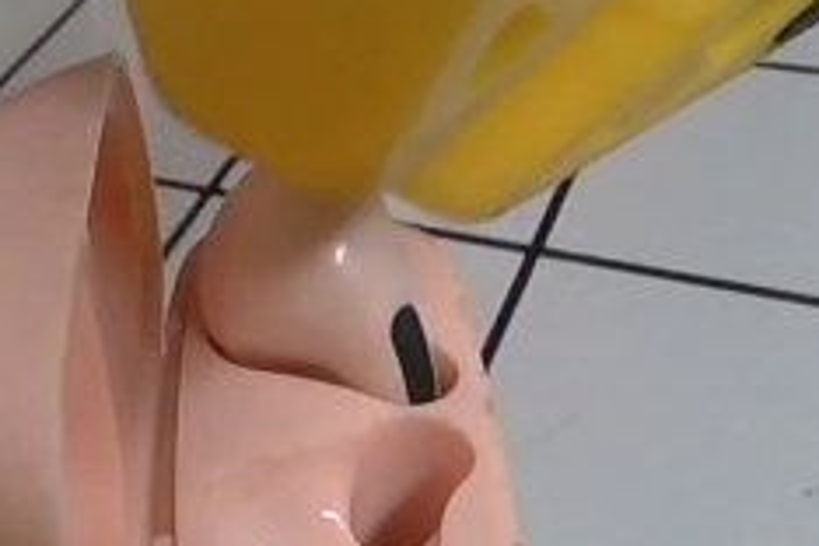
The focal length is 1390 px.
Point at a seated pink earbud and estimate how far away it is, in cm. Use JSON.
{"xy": [302, 274], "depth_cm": 8.5}
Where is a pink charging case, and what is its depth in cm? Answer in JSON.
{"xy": [71, 484], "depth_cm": 6.3}
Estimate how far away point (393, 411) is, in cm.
8.4
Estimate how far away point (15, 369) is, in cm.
6.4
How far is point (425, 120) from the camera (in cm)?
7.0
